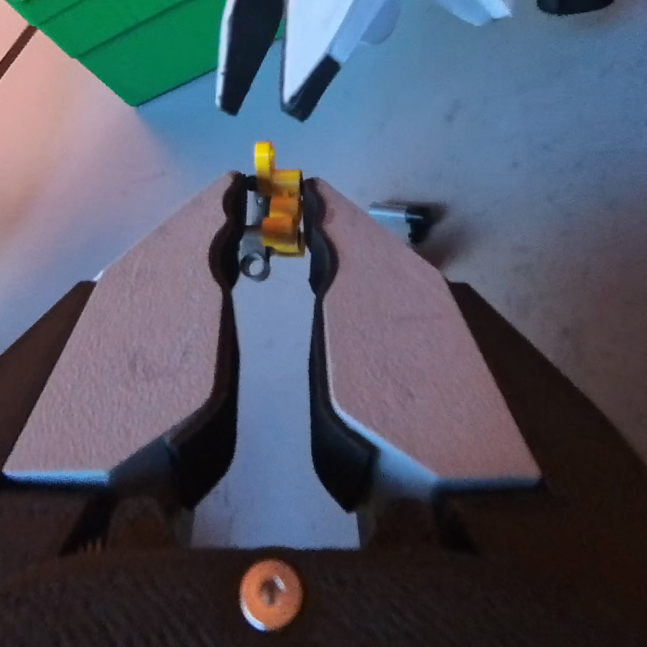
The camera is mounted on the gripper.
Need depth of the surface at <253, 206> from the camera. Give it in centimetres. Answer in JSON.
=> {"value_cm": 13.9}
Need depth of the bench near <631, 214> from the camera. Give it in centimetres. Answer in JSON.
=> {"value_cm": 19.1}
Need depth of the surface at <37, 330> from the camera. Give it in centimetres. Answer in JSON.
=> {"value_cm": 8.1}
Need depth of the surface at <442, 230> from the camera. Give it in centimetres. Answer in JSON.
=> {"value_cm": 21.1}
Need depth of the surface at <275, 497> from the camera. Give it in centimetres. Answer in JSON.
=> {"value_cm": 19.9}
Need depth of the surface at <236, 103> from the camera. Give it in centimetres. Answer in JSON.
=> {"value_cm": 13.6}
